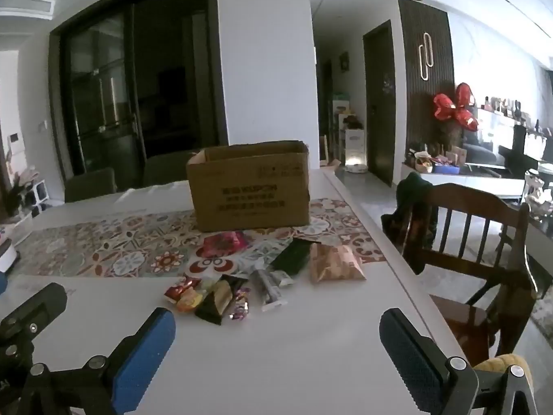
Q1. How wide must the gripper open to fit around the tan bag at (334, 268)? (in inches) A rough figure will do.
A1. roughly 2 in

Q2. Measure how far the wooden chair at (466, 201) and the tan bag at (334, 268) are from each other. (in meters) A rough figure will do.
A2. roughly 0.43 m

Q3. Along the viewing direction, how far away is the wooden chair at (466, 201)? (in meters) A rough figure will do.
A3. roughly 0.48 m

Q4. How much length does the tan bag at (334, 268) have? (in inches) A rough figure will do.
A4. roughly 3 in

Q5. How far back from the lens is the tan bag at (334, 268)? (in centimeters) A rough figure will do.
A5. roughly 34 cm

